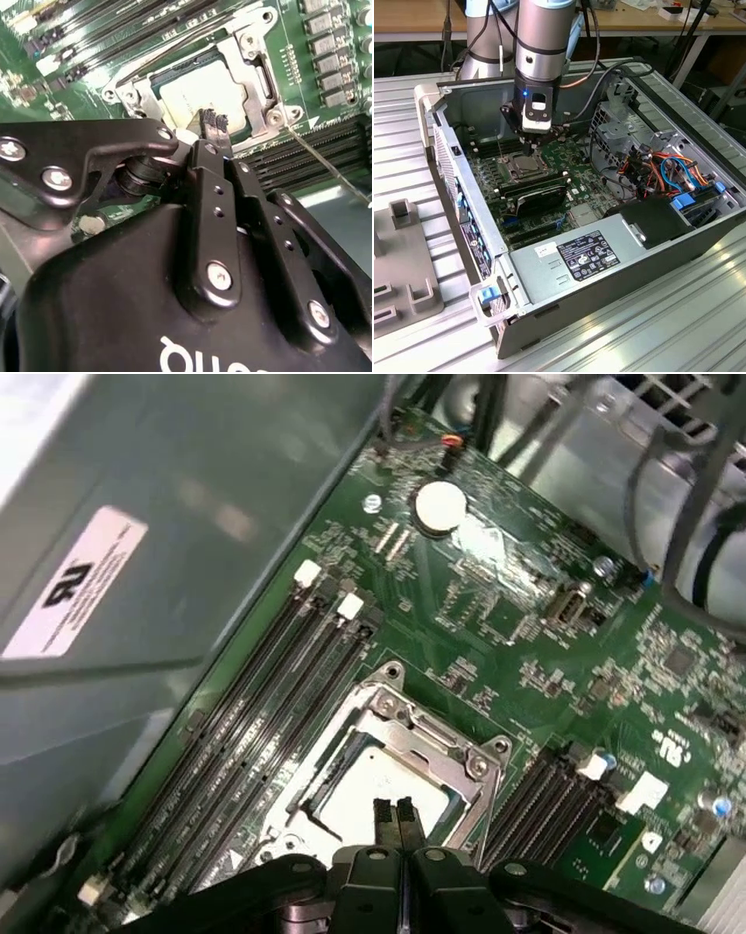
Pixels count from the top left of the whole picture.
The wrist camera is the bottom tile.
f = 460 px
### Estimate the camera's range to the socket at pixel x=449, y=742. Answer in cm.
19.0 cm

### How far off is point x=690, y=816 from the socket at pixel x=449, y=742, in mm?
116 mm

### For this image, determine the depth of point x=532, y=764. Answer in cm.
19.8 cm

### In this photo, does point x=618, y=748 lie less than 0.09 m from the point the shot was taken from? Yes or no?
no

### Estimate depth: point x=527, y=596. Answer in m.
0.196 m

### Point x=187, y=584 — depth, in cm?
12.3 cm

